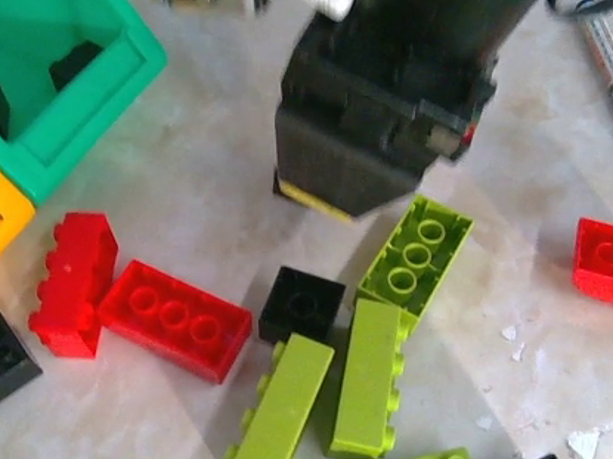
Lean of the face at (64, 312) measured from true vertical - 90 degrees
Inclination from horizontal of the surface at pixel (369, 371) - 1 degree
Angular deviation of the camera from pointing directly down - 34 degrees
